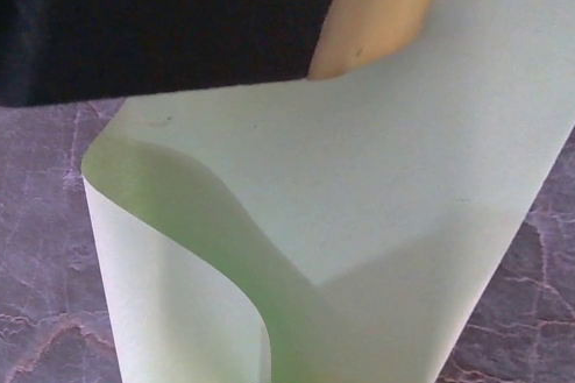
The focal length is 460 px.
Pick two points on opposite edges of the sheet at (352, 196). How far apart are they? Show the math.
Actual size ≈ 11.0 cm
Endpoints: (88, 198), (536, 196)
Apparent size = √((536 - 88)² + (198 - 196)²) = 448 px
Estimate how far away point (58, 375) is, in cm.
12.8
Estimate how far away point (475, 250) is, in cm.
8.9
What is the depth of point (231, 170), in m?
0.110
